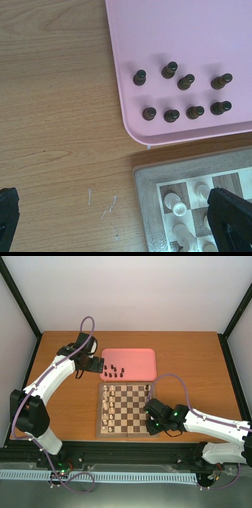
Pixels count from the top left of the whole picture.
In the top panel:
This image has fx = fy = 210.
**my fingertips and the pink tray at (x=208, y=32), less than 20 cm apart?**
No

